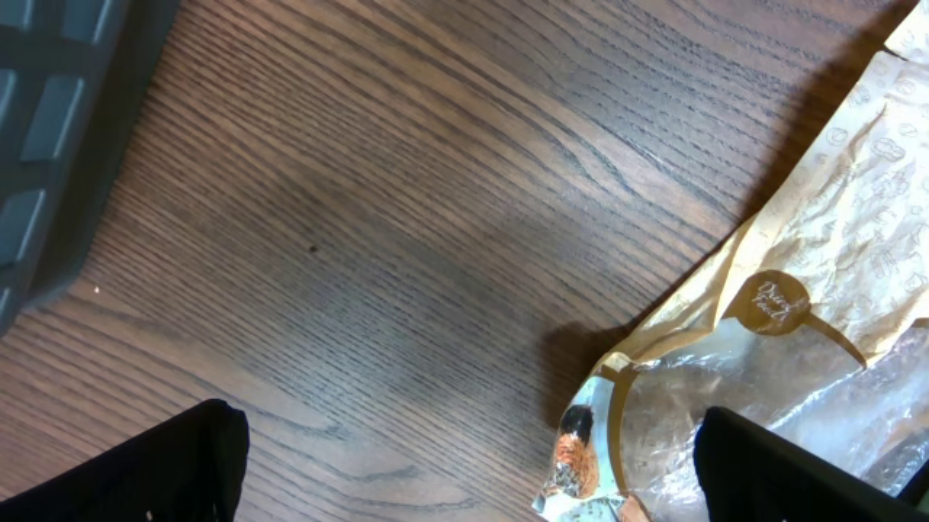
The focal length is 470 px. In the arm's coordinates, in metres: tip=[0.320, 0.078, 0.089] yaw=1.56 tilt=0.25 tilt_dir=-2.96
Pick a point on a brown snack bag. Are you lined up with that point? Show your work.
Brown snack bag: at (786, 340)
Going straight down, the gripper lands at: (476, 294)
Offset right in the image ≈ 0.106 m
Offset up in the image ≈ -0.005 m
Image right, in the arm's axes = (cos(yaw), sin(yaw)) = (cos(1.56), sin(1.56)) = (0.011, 1.000)
Image up, in the arm's axes = (-sin(yaw), cos(yaw)) = (-1.000, 0.011)
Move = offset right * image right + offset up * image up = 0.106 * (0.011, 1.000) + (-0.005) * (-1.000, 0.011) = (0.006, 0.106) m
Goal = tip + move = (0.320, 0.078) + (0.006, 0.106) = (0.326, 0.184) m
Distance to move = sqrt(0.006^2 + 0.106^2) = 0.106 m
Lined up (within 0.02 m)? 0.106 >= 0.02, so no
